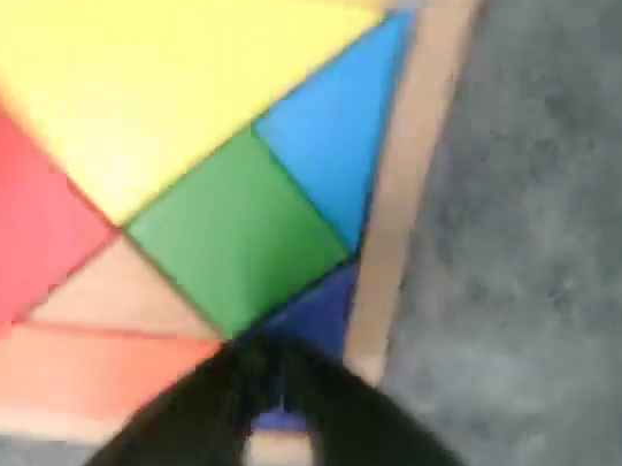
Of the light blue triangle seen at [335, 132] and the spot at [535, 350], the camera is farther from the spot at [535, 350].
The camera sees the yellow triangle seen at [146, 75] at a depth of 94 millimetres.
In terms of distance to the camera, between the spot at [30, 338] and the spot at [250, 84] the larger belongs to the spot at [30, 338].
